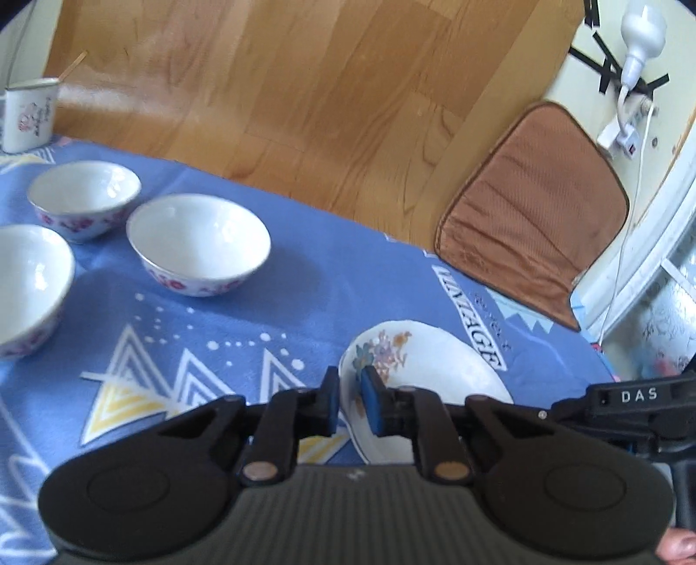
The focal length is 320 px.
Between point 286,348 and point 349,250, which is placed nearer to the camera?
point 286,348

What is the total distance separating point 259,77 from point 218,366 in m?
0.366

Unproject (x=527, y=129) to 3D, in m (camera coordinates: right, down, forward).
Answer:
(0.249, -0.246, 0.378)

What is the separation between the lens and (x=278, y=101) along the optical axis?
356 millimetres

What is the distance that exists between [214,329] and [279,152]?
0.301 meters

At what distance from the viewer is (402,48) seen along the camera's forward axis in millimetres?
320

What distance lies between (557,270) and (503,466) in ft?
2.034

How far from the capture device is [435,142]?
411mm

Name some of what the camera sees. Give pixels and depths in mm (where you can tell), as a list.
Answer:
- white enamel mug (28, 115)
- blue tablecloth (305, 313): 224 mm
- wooden floor (283, 87): 344 mm
- brown cushion (531, 213): 465 mm

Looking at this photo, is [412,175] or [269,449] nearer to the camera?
[269,449]

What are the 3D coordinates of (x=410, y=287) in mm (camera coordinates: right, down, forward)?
(55, -11, 326)

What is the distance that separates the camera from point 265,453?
2.53 inches

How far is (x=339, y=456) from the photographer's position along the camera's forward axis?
0.150 meters

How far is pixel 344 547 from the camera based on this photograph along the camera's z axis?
40 millimetres

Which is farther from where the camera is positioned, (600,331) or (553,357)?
(600,331)

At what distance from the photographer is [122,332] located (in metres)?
0.140

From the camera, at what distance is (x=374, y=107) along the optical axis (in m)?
0.373

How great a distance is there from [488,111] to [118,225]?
0.463 meters
